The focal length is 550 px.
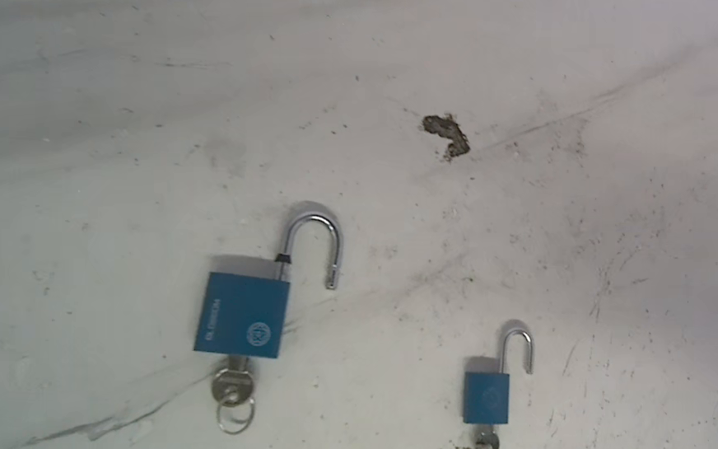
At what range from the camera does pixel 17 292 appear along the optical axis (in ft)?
0.934

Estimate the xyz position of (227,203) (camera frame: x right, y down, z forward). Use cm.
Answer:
(-6.3, -1.1, 30.2)

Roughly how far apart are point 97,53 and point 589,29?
29.1cm

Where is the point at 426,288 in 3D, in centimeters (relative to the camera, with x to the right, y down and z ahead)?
(4.0, 3.3, 30.8)

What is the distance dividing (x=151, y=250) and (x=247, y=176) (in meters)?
0.055

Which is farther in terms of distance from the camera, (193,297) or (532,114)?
(532,114)

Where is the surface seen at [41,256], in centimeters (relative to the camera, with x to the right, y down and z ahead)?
(-13.9, 1.2, 28.8)

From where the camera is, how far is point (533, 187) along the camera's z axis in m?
0.326

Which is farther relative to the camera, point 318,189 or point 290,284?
point 318,189

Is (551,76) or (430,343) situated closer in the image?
(430,343)

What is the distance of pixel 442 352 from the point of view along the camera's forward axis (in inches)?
11.92

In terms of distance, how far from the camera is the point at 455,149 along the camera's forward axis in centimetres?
32.3

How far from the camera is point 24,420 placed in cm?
27.7

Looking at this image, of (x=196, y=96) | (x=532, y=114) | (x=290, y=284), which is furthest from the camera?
(x=532, y=114)

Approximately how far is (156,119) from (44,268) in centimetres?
8.1

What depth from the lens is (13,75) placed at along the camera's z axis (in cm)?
30.0

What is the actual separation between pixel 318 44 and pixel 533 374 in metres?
0.214

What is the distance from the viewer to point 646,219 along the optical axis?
0.334 m

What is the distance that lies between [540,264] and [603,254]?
44 mm

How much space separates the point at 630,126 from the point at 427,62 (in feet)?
0.470

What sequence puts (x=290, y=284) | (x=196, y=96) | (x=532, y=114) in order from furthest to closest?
(x=532, y=114) → (x=196, y=96) → (x=290, y=284)

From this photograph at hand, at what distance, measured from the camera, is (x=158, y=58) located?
1.016ft

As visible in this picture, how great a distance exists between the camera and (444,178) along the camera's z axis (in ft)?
1.048
